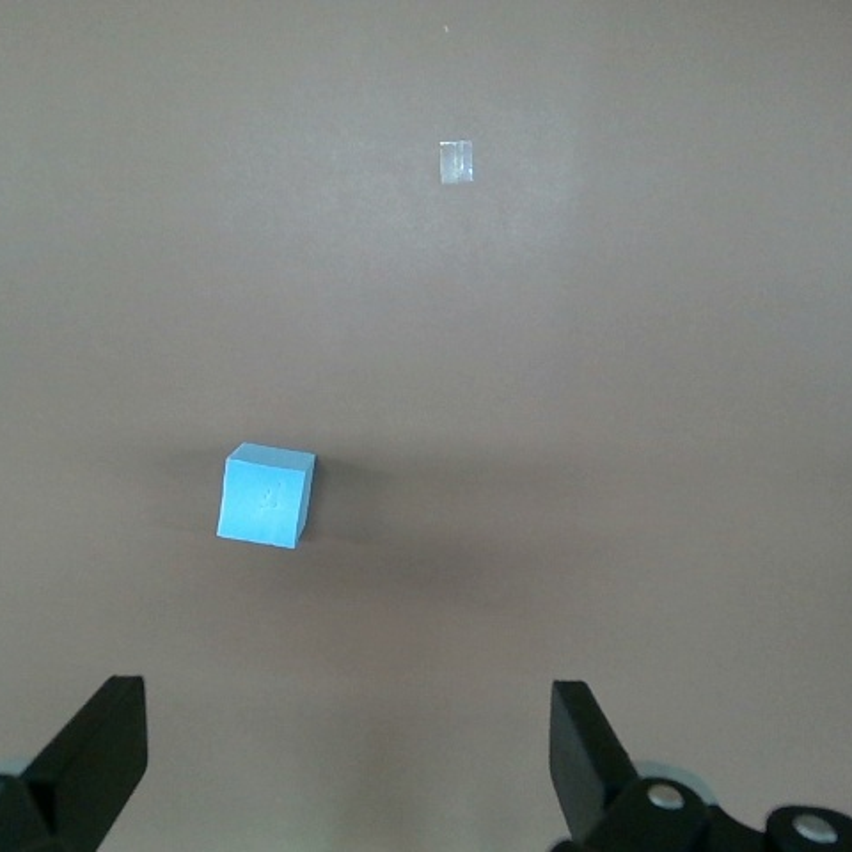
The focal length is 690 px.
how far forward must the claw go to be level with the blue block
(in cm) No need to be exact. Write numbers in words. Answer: Thirty-four centimetres.
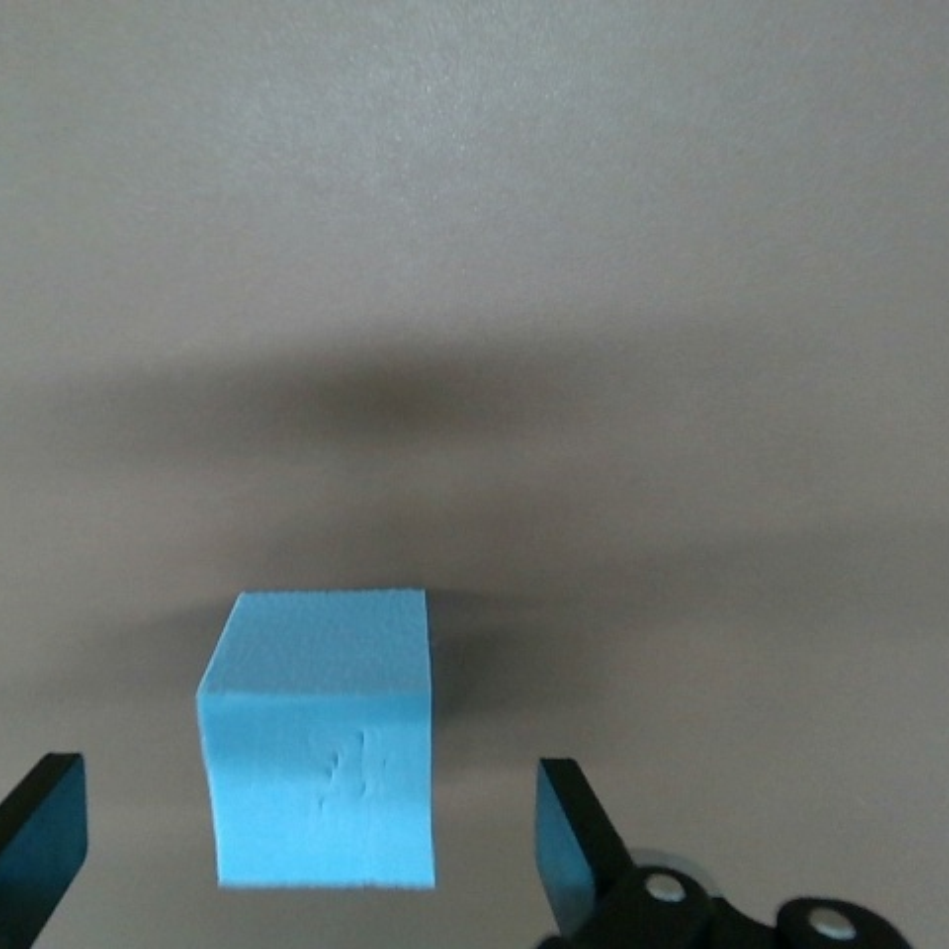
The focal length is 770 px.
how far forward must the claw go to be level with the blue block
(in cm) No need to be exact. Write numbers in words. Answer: Three centimetres.
